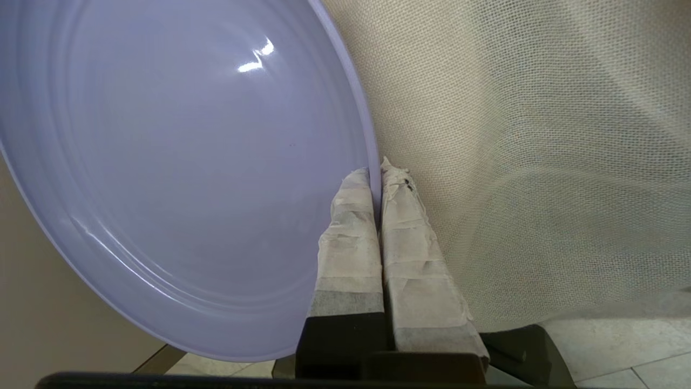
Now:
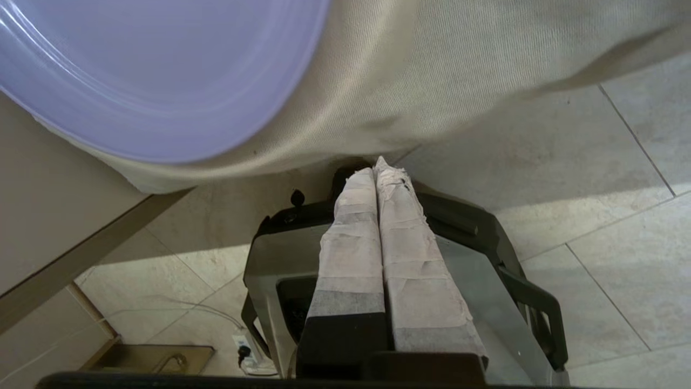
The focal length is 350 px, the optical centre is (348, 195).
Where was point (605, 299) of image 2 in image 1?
out of view
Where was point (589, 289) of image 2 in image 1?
out of view
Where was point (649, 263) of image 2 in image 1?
out of view
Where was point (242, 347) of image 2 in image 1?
out of view
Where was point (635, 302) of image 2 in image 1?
out of view
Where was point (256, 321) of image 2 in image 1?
out of view
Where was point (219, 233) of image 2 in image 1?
hidden
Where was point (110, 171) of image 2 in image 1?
hidden
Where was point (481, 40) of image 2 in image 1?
[536, 273]
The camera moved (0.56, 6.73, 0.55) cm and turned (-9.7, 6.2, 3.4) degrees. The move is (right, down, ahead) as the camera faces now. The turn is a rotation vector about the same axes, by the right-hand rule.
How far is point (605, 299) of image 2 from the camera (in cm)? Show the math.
In image 1: out of view, so can't triangulate
Estimated depth ≈ 72.2 cm
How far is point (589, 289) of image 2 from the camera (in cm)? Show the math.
In image 1: out of view, so can't triangulate
Estimated depth ≈ 72.3 cm
